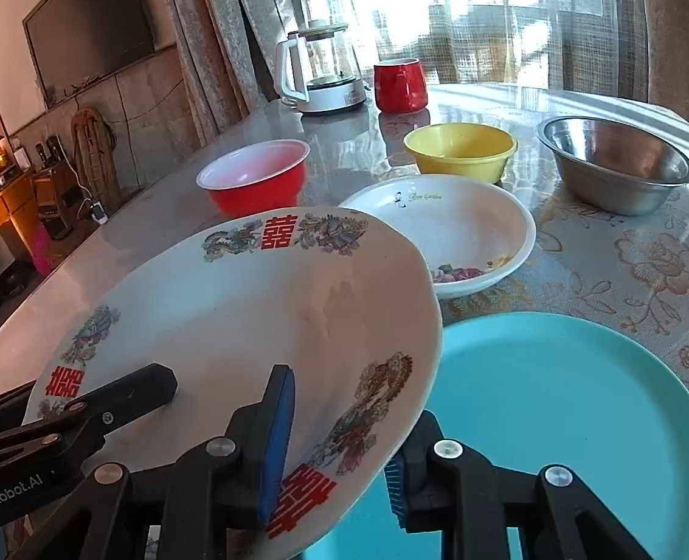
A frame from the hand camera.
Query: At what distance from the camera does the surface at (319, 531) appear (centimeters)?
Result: Approx. 7.0 centimeters.
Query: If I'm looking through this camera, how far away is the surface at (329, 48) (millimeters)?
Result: Approx. 616 millimeters.
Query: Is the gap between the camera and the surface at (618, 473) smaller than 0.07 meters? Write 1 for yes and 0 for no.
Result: 0
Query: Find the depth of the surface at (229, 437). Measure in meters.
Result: Approx. 0.083 meters.
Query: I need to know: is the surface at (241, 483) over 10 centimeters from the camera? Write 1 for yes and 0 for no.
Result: 0
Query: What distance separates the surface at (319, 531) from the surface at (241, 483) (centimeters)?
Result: Approx. 2.1 centimeters.
